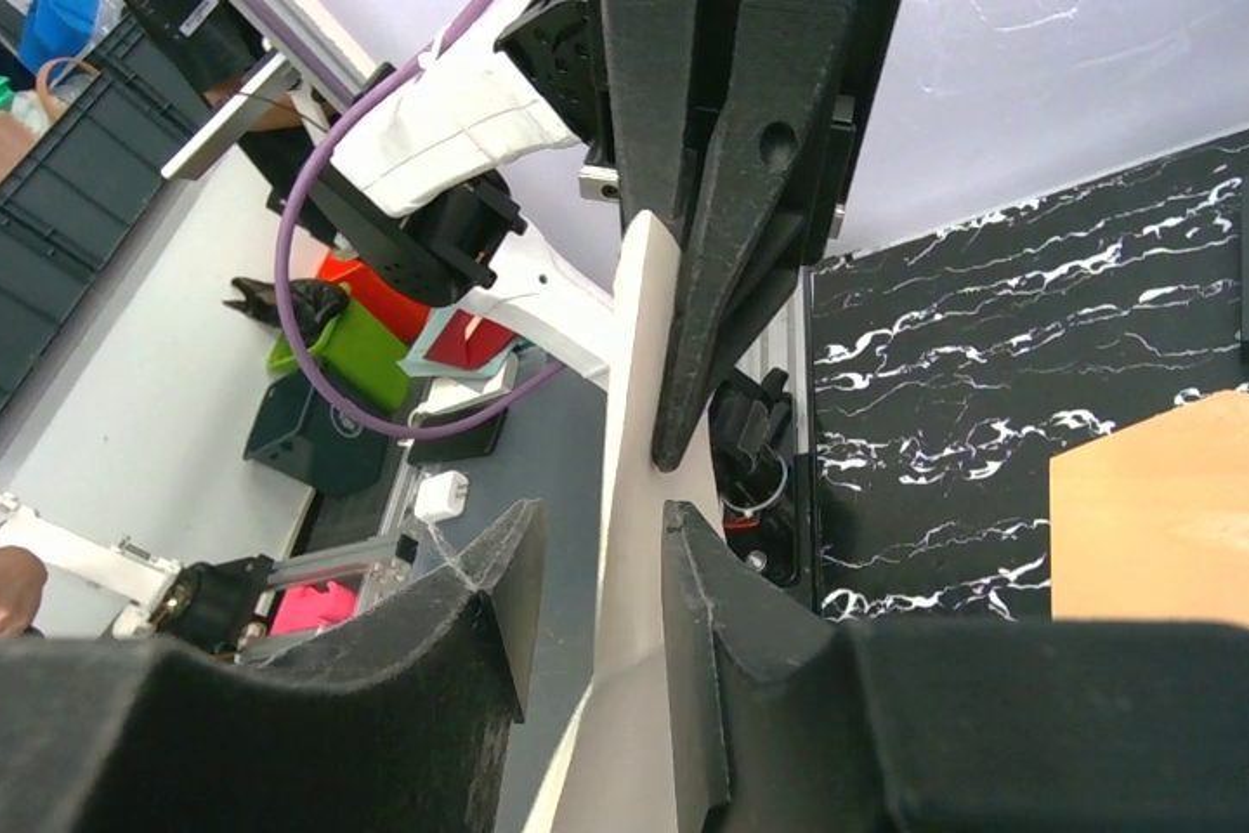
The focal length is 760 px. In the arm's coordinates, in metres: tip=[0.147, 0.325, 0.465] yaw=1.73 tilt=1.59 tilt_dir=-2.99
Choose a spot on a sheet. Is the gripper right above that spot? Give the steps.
Sheet: at (639, 400)
Where the gripper would land: (615, 528)
Gap right in the picture ≈ 0.009 m
Gap up in the picture ≈ 0.028 m
Picture right, in the arm's axes = (cos(yaw), sin(yaw)) = (cos(1.73), sin(1.73)) = (-0.159, 0.987)
Picture up, in the arm's axes = (-sin(yaw), cos(yaw)) = (-0.987, -0.159)
Move = gap right × picture right + gap up × picture up = 0.009 × (-0.159, 0.987) + 0.028 × (-0.987, -0.159) = (-0.029, 0.004) m
New position = tip + move = (0.147, 0.325) + (-0.029, 0.004) = (0.118, 0.329) m
Distance to move = √((-0.029)² + 0.004²) = 0.029 m
Lined up (within 0.02 m)? 0.029 ≥ 0.02, so no
